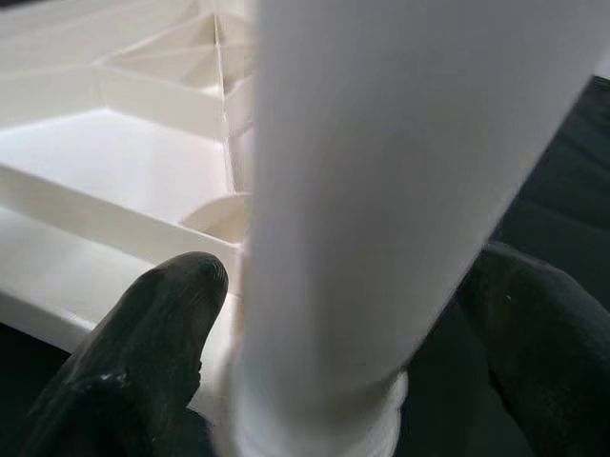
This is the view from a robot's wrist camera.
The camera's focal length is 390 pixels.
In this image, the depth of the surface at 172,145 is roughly 24.6 centimeters.
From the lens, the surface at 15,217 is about 17.6 centimeters away.
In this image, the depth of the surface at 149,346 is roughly 6.2 centimeters.
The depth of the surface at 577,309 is 6.4 centimeters.
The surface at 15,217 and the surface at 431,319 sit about 18.9 centimeters from each other.
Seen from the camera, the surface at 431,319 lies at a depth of 7.5 centimeters.
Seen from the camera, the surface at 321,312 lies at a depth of 6.4 centimeters.
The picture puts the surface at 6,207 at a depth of 17.8 centimeters.
